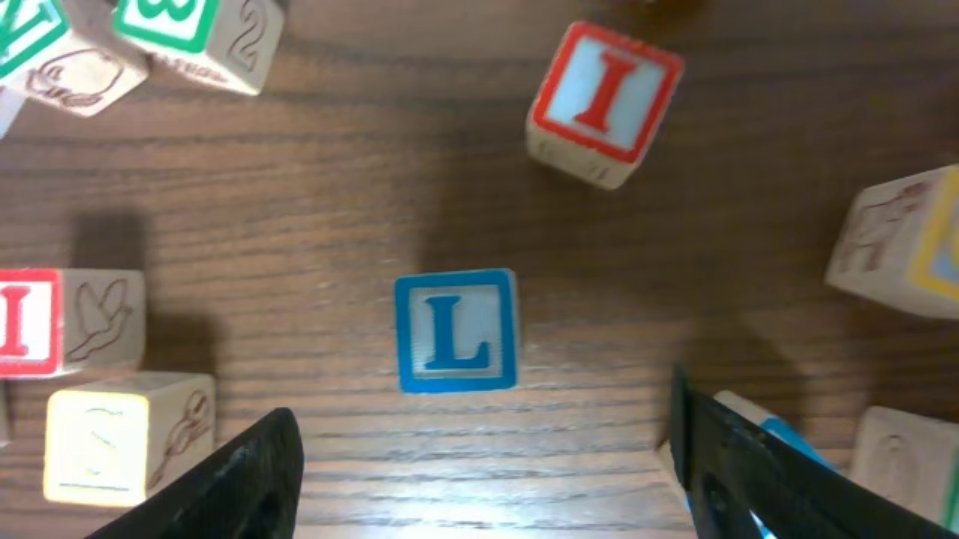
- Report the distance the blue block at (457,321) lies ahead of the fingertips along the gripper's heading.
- 1.3 inches ahead.
